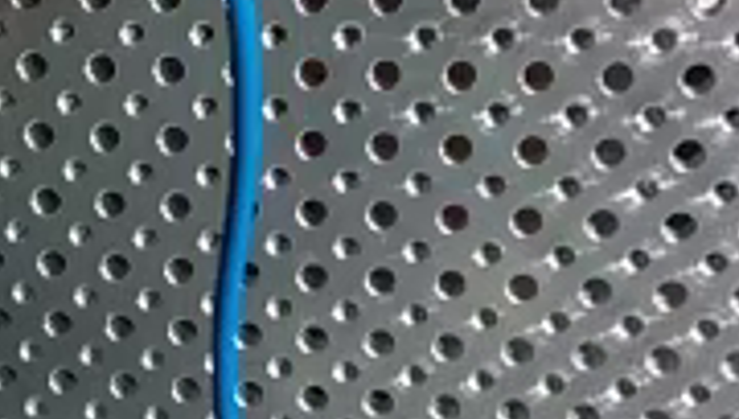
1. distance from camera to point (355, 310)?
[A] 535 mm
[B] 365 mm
B
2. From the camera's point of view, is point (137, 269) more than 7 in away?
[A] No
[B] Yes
B
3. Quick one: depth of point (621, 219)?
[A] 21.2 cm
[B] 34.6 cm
B
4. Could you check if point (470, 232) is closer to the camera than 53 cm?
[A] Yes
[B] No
A
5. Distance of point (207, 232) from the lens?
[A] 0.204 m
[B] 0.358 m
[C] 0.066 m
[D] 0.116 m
B
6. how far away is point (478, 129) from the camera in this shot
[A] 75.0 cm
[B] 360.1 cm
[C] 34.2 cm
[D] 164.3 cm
C
